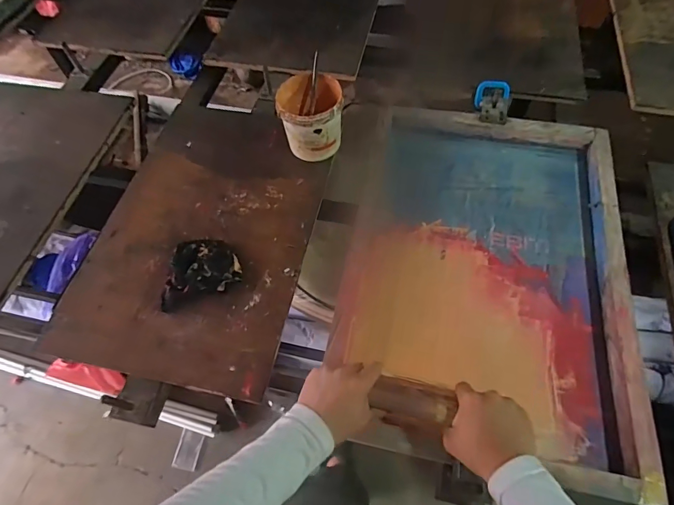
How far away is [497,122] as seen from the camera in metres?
0.834

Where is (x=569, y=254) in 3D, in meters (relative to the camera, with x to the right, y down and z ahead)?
(0.409, 0.003, 0.701)

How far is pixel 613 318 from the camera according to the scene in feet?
2.034

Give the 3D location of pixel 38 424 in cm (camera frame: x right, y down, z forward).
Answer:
(-109.6, 63.1, 146.3)

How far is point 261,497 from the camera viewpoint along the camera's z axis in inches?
15.91

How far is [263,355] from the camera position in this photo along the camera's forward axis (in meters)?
0.641

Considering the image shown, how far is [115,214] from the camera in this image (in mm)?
786

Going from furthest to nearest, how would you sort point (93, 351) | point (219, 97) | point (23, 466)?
point (219, 97) → point (23, 466) → point (93, 351)

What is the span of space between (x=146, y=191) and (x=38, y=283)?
1.039 meters

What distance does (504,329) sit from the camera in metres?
0.649

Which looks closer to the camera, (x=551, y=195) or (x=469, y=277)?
(x=469, y=277)

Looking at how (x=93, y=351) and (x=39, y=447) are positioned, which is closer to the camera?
(x=93, y=351)

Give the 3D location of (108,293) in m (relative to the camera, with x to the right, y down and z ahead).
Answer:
(-0.410, 0.073, 0.718)

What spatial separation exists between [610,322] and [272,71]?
0.858 meters

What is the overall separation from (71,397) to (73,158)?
109.1cm

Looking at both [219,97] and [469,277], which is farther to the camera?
[219,97]

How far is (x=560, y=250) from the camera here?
2.307ft

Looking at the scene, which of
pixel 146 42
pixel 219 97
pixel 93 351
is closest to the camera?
pixel 93 351

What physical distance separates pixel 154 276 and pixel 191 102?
592 millimetres

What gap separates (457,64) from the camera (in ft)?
3.481

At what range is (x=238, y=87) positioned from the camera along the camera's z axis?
2455mm

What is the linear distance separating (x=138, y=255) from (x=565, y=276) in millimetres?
762

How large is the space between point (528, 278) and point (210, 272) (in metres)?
0.548
